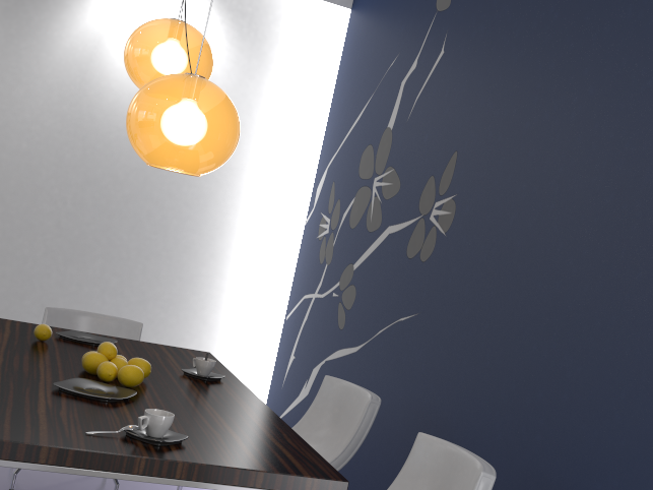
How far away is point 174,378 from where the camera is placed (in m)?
3.49

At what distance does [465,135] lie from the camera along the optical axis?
14.6ft

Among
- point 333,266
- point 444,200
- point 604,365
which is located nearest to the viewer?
point 604,365

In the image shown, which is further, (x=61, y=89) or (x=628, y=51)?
(x=61, y=89)

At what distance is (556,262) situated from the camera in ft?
11.4

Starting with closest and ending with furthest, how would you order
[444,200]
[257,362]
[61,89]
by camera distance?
[444,200] < [61,89] < [257,362]

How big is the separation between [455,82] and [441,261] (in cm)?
98

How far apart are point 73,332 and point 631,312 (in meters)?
2.37

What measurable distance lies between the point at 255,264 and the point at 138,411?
4167mm

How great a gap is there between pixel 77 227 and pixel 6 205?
50 cm

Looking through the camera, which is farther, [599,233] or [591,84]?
[591,84]

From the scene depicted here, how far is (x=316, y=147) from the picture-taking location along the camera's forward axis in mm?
7041

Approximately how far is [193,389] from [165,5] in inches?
160

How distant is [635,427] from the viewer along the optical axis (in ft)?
9.36

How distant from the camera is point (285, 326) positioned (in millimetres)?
6658

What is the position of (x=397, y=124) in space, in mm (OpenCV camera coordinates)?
(426, -721, 5353)

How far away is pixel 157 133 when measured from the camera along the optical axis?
8.91ft

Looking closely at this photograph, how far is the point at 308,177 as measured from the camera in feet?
23.1

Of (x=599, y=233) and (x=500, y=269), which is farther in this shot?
(x=500, y=269)

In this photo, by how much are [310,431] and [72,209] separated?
309 cm

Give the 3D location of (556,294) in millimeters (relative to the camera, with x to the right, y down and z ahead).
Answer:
(878, 188, 3419)

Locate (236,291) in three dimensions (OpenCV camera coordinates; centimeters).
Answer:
(-69, 35, 691)

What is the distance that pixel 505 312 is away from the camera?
3.75 metres
